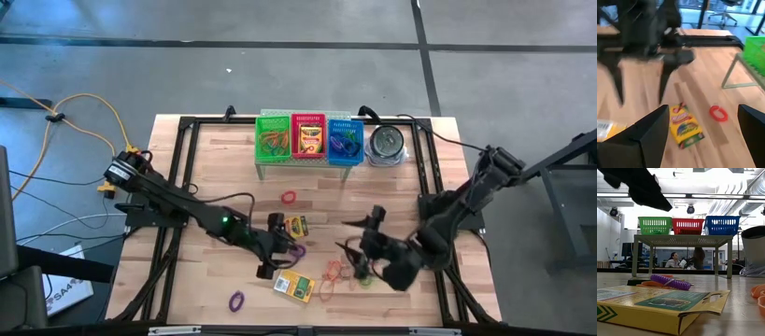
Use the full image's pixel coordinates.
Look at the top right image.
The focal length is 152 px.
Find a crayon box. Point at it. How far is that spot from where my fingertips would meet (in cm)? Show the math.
Where the fingertips would meet: at (707, 108), depth ≈ 10.9 cm
Crayon box: at (683, 123), depth ≈ 37.7 cm
Ahead = object depth - fingertip depth = 37.7 - 10.9 = 26.8 cm
Right of the fingertips ≈ -3.4 cm
Down from the fingertips ≈ 8.4 cm
Total distance = √(ahead² + right² + down²) = √(26.8² + (-3.4)² + 8.4²) = 28.3 cm
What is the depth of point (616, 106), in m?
0.386
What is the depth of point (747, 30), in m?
3.162
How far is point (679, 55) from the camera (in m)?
0.256
